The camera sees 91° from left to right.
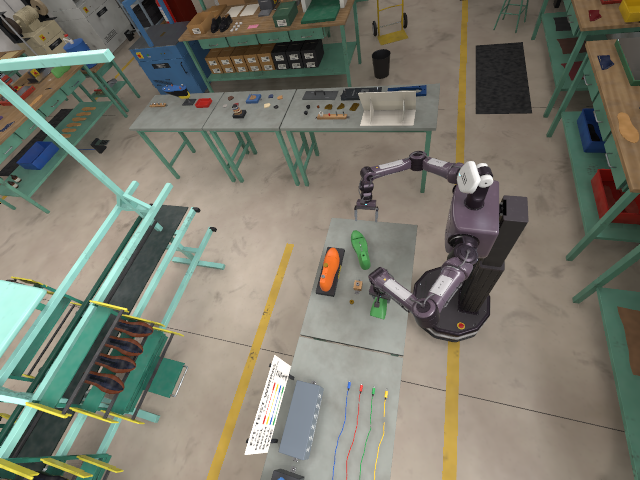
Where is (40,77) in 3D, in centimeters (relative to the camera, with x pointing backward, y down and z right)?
(-421.3, -218.8, -376.4)

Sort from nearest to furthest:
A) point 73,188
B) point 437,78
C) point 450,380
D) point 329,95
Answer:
point 450,380, point 329,95, point 437,78, point 73,188

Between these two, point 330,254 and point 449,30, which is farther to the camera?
point 449,30

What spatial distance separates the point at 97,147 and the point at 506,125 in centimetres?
530.4

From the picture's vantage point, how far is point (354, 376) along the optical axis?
1.563m

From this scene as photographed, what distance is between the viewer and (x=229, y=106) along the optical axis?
10.140ft

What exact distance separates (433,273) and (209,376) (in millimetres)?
1941

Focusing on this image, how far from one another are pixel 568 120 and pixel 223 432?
385.9cm

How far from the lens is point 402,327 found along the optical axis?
5.390ft

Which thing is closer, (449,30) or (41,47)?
(449,30)

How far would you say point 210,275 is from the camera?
9.975ft

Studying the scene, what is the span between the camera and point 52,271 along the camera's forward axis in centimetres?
349.6

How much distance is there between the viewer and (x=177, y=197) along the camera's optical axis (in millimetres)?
3734

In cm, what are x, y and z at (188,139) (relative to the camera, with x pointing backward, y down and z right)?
(-432.2, -138.9, -181.7)

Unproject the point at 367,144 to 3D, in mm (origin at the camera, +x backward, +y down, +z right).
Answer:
(-3569, -1089, 542)

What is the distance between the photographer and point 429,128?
2388mm

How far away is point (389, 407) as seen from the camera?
4.799ft

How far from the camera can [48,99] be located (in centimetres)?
392.3

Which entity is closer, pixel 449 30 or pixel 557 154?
pixel 557 154

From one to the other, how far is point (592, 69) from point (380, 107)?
1533mm

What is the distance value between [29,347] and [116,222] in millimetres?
1897

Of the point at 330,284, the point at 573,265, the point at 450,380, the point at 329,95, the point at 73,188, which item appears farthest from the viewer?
the point at 73,188

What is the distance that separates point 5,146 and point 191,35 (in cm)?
252.1
